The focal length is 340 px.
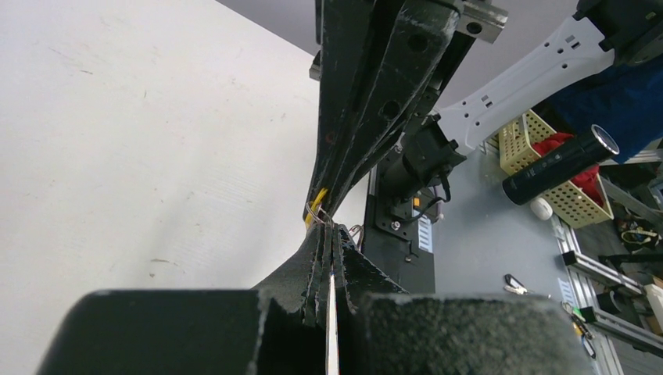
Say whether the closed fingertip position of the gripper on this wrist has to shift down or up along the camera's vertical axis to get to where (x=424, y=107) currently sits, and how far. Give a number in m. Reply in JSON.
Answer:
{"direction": "up", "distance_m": 0.065}

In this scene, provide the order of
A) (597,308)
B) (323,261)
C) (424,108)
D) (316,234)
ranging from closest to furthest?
(323,261), (316,234), (424,108), (597,308)

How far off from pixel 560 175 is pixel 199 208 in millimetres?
685

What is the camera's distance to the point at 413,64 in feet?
0.464

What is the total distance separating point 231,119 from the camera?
1.625 feet

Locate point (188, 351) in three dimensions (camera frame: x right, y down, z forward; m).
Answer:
(-0.013, 0.014, 0.030)

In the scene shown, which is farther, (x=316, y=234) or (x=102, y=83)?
(x=102, y=83)

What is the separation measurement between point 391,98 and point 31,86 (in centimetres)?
44.1

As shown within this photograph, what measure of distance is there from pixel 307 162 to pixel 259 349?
497 mm

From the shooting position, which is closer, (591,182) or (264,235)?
(264,235)

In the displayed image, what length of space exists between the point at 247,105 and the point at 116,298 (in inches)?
20.65

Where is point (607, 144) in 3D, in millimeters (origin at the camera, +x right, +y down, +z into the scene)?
(507, -85, 624)

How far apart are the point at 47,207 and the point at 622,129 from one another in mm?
1551

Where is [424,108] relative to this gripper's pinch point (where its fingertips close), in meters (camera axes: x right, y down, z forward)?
(0.051, -0.064, 0.041)

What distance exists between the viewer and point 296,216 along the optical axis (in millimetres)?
464

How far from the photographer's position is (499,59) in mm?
715

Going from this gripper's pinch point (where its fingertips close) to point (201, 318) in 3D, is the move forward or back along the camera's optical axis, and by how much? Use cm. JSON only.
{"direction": "back", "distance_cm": 11.7}

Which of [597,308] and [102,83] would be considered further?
[597,308]

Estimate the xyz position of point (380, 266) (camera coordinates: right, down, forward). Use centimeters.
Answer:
(6.3, 10.9, 48.6)

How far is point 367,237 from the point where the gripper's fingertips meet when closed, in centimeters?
36.2

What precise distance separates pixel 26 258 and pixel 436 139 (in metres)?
0.475

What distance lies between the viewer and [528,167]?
2.425 feet

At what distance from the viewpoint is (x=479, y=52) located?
709mm

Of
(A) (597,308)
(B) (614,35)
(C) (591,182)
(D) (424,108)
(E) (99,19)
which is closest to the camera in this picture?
(D) (424,108)

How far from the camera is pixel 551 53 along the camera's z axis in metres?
0.390

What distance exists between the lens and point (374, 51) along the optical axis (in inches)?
5.78

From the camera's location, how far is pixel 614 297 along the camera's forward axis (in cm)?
75.1
